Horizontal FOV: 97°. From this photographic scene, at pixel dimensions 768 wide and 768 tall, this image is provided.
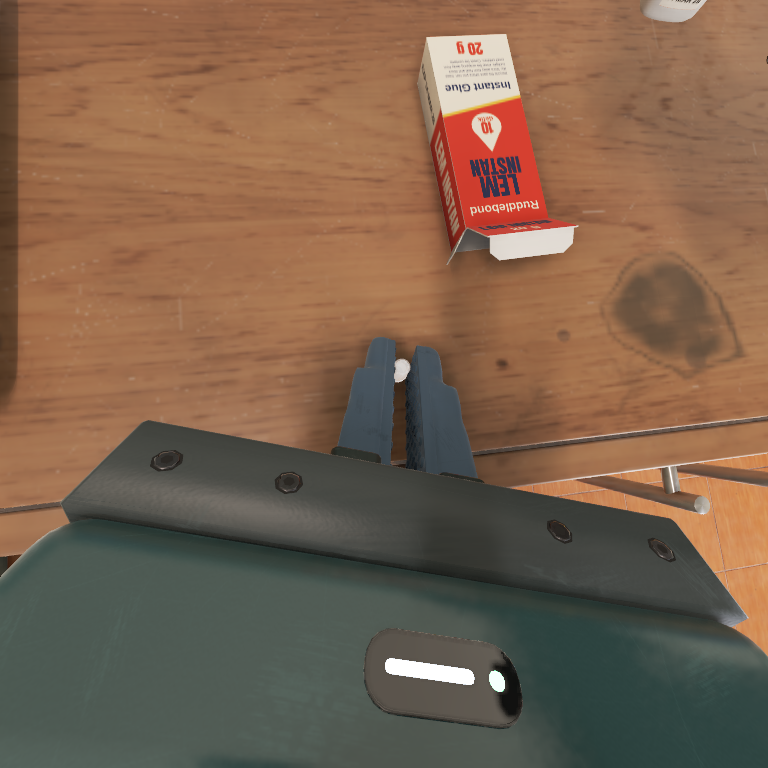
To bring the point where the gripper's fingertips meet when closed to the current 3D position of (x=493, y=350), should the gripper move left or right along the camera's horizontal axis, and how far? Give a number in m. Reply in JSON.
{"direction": "right", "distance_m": 0.047}

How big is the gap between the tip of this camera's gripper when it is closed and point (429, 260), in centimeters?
5.7

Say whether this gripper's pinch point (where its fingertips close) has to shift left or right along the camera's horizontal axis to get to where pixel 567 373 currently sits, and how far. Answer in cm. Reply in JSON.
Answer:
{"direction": "right", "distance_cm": 8.6}

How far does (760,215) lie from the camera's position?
0.637 feet

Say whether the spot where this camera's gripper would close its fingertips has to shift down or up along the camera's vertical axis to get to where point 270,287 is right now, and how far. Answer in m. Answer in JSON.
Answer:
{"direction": "up", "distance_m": 0.036}

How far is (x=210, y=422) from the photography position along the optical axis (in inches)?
5.93

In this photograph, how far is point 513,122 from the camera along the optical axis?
6.23 inches

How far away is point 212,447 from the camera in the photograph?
6.1 centimetres

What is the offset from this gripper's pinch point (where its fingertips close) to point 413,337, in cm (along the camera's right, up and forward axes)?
(0.7, 1.3, 1.3)

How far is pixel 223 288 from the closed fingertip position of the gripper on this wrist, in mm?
90

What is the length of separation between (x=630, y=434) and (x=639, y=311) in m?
0.07

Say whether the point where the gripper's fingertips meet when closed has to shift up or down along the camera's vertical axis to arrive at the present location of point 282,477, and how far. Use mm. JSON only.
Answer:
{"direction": "down", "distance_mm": 27}

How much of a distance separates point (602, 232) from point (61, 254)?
267 mm

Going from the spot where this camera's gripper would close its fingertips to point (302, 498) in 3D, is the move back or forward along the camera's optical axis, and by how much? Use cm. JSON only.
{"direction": "back", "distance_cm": 9.6}

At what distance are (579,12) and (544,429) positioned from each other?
0.801ft

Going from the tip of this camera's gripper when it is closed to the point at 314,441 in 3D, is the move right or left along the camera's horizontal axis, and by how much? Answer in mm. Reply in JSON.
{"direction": "left", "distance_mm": 40}

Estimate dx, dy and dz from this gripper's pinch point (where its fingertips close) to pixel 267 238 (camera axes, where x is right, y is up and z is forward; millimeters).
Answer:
(-64, 60, 10)

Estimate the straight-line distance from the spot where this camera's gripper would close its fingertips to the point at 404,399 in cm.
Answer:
2.0

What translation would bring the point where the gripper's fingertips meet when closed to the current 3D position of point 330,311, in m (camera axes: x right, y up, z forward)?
(-0.033, 0.025, 0.010)

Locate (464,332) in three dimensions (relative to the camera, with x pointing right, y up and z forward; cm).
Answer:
(4.0, 2.6, 16.8)
